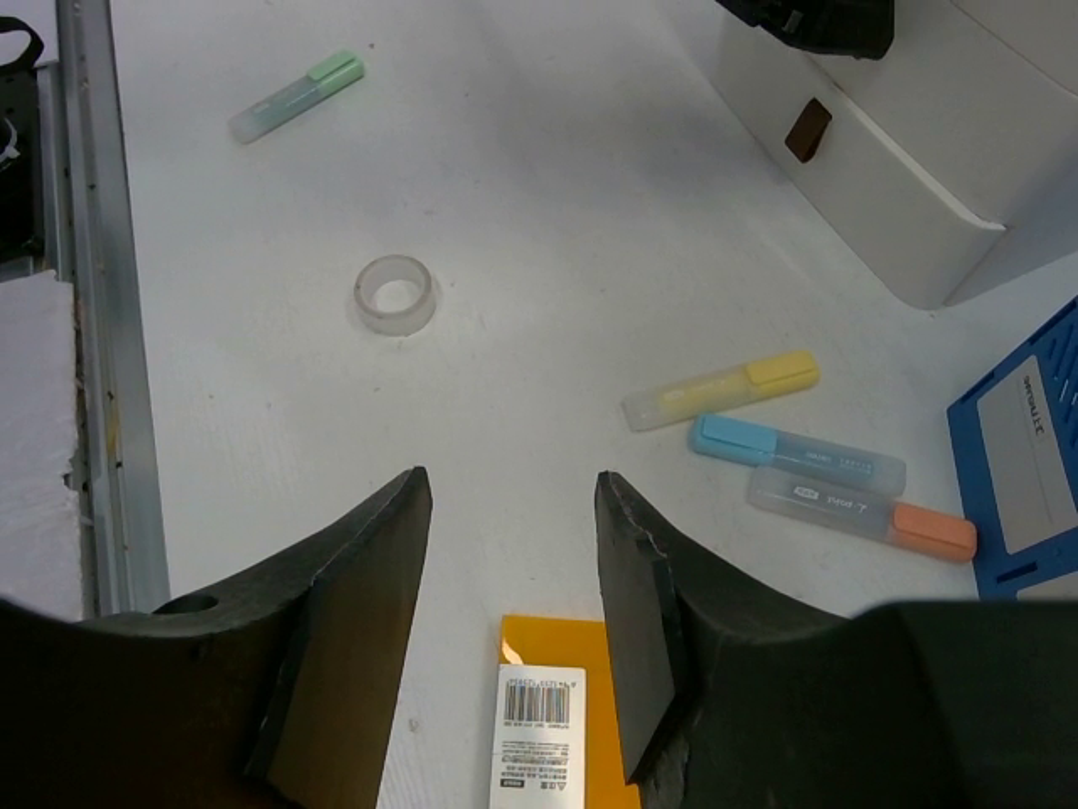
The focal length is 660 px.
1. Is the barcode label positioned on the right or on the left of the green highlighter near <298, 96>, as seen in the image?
right
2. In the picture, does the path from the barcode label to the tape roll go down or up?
up
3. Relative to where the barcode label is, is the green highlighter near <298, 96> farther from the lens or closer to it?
farther
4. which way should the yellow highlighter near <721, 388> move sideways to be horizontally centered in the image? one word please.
left
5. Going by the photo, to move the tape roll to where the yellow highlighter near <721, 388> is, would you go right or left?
right
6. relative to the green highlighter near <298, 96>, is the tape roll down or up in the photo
down
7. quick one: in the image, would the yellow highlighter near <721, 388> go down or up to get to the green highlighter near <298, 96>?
up
